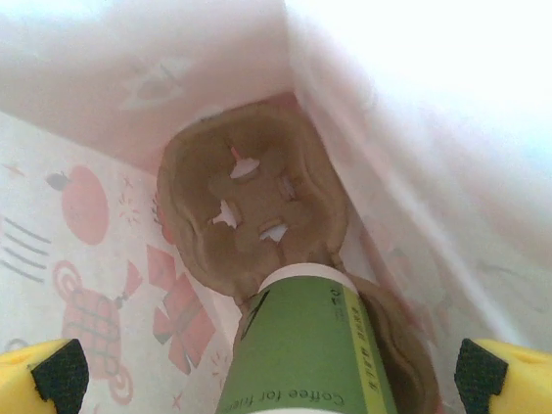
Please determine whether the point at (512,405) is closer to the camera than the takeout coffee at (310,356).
Yep

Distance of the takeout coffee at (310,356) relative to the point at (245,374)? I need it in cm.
2.7 centimetres

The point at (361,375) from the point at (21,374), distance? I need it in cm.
11.2 centimetres

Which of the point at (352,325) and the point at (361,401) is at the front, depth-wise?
The point at (361,401)

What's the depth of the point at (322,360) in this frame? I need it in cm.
14.2 centimetres

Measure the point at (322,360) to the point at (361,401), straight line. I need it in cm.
1.9 centimetres

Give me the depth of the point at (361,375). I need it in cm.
14.3 centimetres

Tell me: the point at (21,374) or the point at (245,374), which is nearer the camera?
The point at (21,374)

